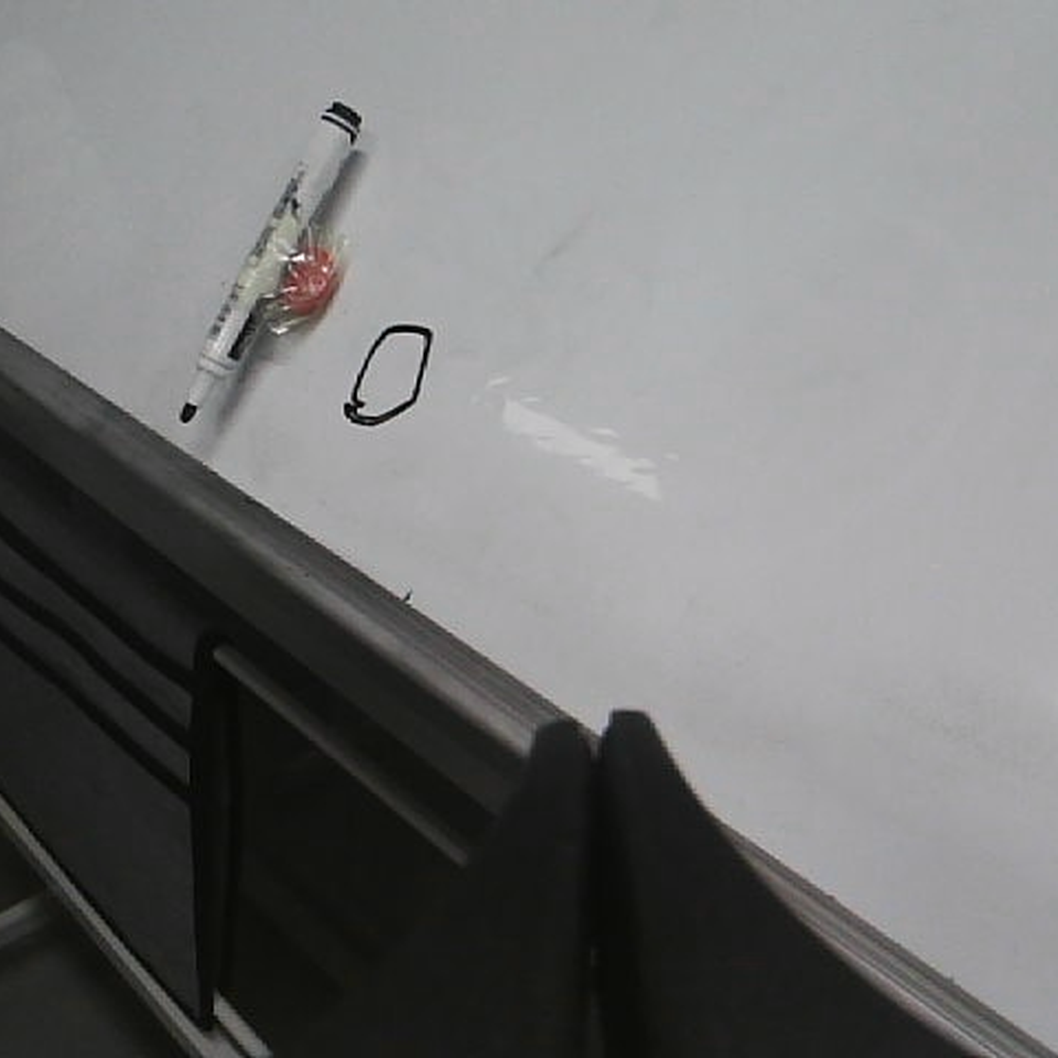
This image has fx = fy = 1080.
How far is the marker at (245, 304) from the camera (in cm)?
42.0
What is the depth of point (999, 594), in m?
0.283
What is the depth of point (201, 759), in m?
0.560
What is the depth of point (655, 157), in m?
0.370
